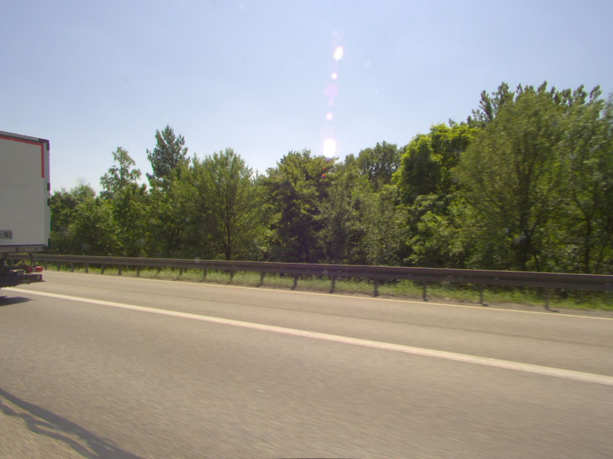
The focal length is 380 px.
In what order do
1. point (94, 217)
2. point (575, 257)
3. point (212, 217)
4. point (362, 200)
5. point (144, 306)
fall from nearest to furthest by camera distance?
1. point (144, 306)
2. point (575, 257)
3. point (362, 200)
4. point (212, 217)
5. point (94, 217)

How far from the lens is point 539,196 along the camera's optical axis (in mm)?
13734

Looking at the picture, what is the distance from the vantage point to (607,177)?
1151 cm

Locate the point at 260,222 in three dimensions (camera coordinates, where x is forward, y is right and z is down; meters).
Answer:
(22.84, -2.80, -0.39)

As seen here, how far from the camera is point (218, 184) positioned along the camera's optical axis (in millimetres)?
21529

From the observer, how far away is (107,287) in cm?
1162

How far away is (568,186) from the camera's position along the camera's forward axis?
11984 mm

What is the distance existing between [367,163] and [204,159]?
81.5ft

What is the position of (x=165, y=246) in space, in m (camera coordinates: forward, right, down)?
(25.57, -9.50, 1.15)

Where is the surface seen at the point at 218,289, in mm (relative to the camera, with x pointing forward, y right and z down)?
(11125, -2601, 1704)

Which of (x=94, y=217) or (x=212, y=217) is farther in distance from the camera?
(x=94, y=217)

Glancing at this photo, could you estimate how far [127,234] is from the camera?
28548 millimetres

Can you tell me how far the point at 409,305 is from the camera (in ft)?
27.1

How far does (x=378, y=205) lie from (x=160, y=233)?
13.4m

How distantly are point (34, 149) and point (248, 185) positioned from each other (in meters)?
12.2

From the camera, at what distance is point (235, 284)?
12449 millimetres

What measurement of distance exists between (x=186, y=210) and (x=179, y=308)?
1307 cm

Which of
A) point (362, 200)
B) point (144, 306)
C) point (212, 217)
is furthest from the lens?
point (212, 217)

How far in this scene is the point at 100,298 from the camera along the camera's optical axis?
9.65 metres

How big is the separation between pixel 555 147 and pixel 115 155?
3871 cm

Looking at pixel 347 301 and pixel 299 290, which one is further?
pixel 299 290

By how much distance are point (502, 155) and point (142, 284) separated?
1224 centimetres

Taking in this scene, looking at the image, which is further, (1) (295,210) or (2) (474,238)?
(1) (295,210)
